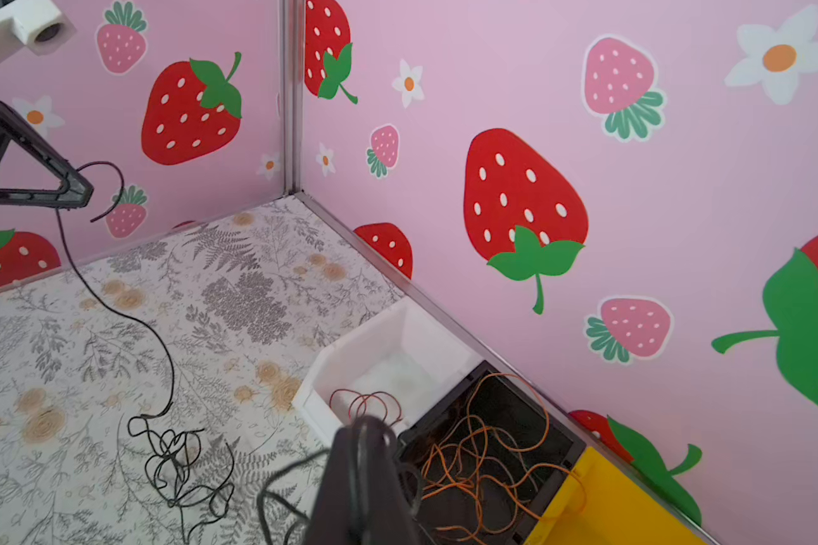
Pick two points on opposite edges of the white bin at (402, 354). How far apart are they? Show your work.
True size ≈ 18.6 cm
Edges: (316, 434), (437, 322)
Apparent size = √((437 − 316)² + (434 − 322)²) = 165 px
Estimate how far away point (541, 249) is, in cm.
52.4
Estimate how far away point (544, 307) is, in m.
0.540
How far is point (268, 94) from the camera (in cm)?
82.1
